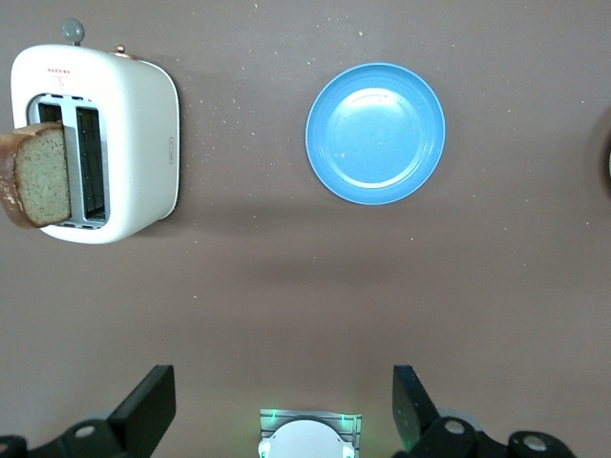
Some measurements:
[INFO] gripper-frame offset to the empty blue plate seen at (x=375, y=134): 0.108 m to the right; 0.174 m up; 0.397 m forward
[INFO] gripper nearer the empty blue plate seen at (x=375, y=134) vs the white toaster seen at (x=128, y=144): white toaster
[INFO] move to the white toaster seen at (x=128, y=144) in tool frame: 0.195 m to the left; 0.140 m up; 0.265 m forward
